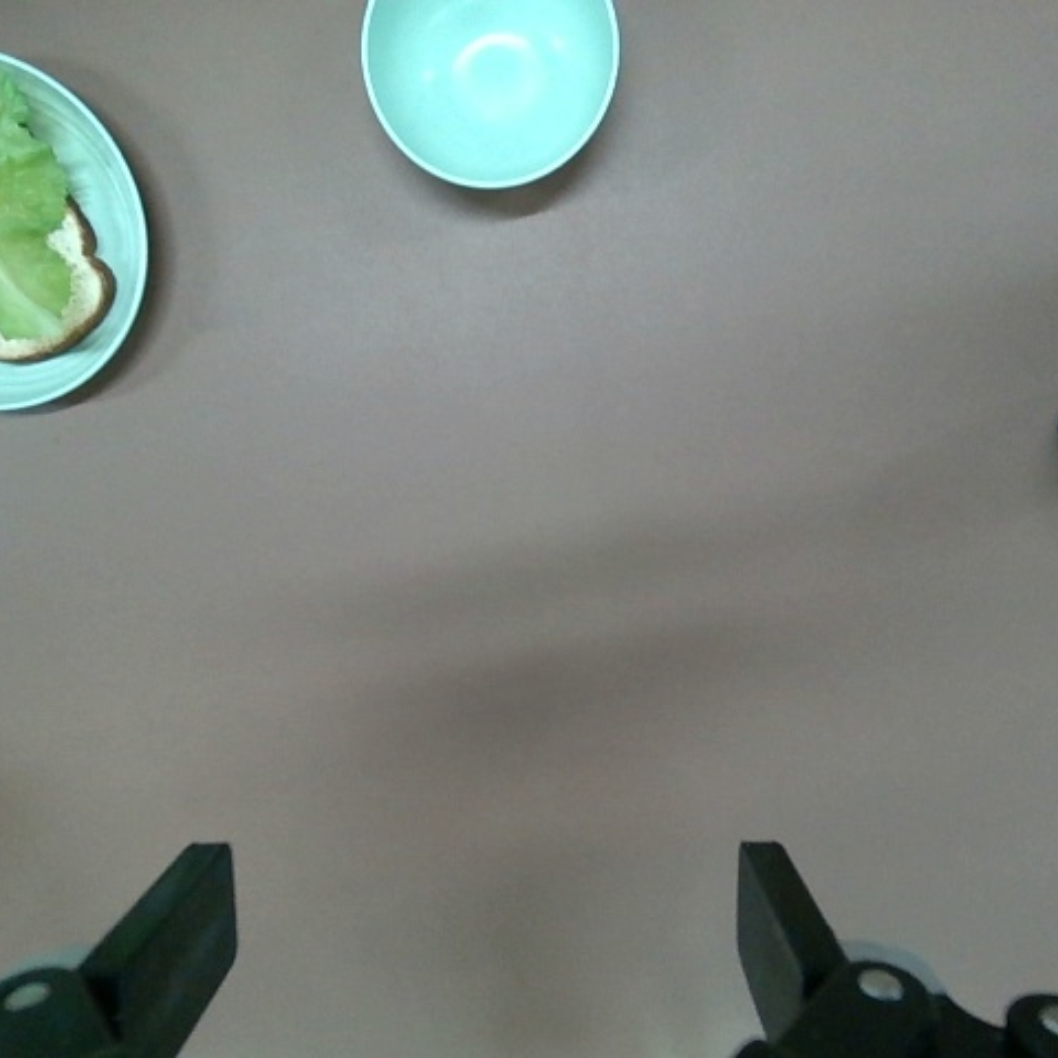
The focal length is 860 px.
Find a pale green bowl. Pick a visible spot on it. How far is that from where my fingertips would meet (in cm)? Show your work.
Where the fingertips would meet: pixel (488, 861), depth ≈ 16.4 cm
Pale green bowl: pixel (488, 89), depth ≈ 48.2 cm
Forward = object depth - fingertip depth = 48.2 - 16.4 = 31.8 cm
Right of the fingertips ≈ -2.0 cm
Down from the fingertips ≈ -31.7 cm
Straight-line distance = √(forward² + right² + down²) = √(31.8² + (-2.0)² + (-31.7)²) = 44.9 cm
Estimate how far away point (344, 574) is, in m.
0.545
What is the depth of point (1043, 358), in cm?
52.0
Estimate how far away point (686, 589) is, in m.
0.548
